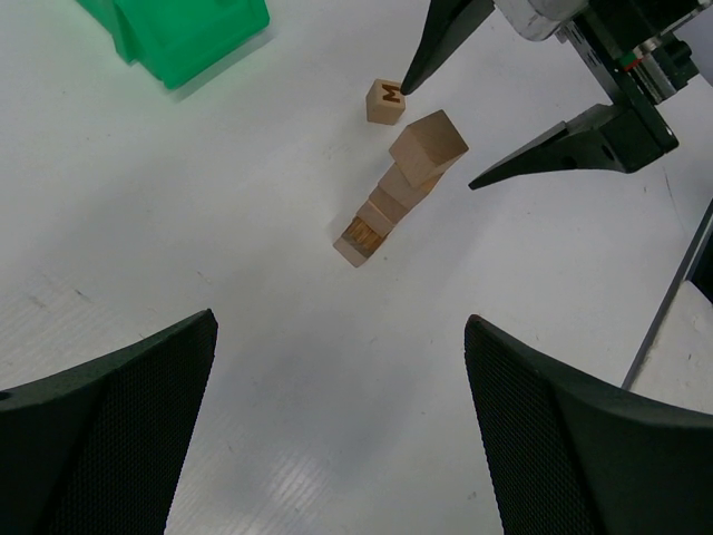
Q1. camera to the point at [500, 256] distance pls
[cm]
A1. 45.0

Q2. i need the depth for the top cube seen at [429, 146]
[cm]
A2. 25.1

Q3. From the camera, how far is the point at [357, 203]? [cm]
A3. 41.2

